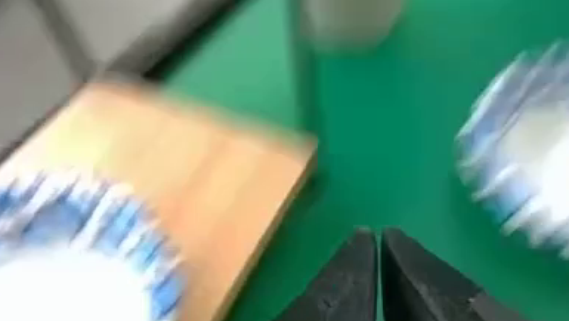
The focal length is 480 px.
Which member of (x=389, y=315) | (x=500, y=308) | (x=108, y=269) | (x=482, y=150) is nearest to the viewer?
(x=500, y=308)

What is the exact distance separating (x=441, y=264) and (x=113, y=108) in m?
0.327

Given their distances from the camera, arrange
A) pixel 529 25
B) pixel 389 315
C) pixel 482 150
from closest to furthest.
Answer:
pixel 389 315 → pixel 482 150 → pixel 529 25

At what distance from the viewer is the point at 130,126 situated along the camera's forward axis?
0.352 metres

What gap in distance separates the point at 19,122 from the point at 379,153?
163.4 cm

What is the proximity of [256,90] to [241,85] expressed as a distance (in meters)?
0.016

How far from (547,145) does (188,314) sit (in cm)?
27.2

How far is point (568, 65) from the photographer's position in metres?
0.343

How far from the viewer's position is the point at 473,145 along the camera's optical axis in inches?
12.11

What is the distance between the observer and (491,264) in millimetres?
297

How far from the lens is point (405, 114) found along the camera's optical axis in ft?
1.270

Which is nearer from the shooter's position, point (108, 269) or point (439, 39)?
point (108, 269)

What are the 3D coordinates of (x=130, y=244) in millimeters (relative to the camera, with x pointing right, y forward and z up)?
(-79, 258, -44)

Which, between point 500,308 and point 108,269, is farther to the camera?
point 108,269

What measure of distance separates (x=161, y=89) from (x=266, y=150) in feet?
0.542

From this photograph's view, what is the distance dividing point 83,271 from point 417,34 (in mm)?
345

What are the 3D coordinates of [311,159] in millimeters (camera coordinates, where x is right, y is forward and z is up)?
(18, 312, 1)

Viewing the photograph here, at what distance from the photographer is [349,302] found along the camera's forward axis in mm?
69

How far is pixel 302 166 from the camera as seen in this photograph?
0.307 meters

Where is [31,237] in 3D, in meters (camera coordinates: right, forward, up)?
(-0.144, 0.288, -0.044)

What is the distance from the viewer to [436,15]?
0.462 metres

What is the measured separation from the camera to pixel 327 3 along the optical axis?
0.420m

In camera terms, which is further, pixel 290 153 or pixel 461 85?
pixel 461 85
